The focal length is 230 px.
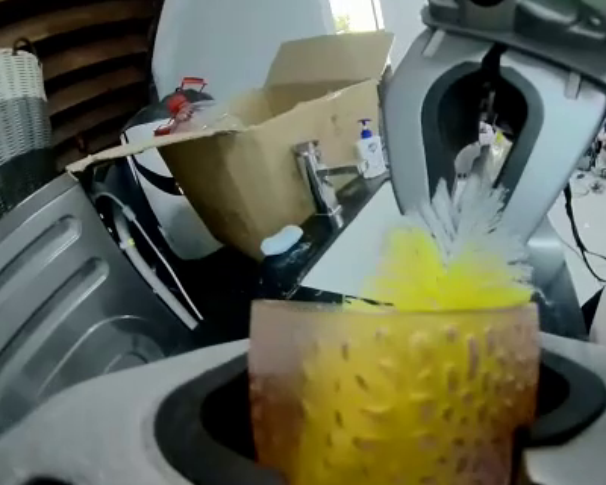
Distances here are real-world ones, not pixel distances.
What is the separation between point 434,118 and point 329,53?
0.973m

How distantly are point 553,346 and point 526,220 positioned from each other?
57mm

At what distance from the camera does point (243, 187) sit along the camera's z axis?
514 mm

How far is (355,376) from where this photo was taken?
0.066 m

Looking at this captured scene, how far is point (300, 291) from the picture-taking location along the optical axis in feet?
1.170

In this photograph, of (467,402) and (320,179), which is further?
(320,179)

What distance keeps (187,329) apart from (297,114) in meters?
0.579

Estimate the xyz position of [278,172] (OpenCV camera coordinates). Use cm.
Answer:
(-5.6, -14.5, 48.1)

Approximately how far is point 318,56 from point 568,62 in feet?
3.341

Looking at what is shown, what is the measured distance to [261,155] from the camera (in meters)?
0.449

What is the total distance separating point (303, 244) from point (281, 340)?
38.5cm

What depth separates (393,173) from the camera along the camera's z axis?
0.304ft

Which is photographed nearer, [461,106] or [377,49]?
[461,106]

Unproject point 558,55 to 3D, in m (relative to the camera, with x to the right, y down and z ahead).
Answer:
(0.092, -0.075, 0.034)

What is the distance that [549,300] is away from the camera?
0.155 meters

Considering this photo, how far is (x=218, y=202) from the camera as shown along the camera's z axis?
636 millimetres

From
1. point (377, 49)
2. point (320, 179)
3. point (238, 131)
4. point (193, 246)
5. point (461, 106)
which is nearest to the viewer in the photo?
point (461, 106)

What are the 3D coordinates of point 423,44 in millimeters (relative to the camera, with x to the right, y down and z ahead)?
(49, -94, 74)

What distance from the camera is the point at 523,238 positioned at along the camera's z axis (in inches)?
2.27

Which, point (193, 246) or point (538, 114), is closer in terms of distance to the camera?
point (538, 114)

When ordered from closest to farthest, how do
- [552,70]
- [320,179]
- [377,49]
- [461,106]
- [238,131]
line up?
1. [552,70]
2. [461,106]
3. [238,131]
4. [320,179]
5. [377,49]

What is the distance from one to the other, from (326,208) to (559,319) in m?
0.464

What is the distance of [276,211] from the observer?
53.0 centimetres
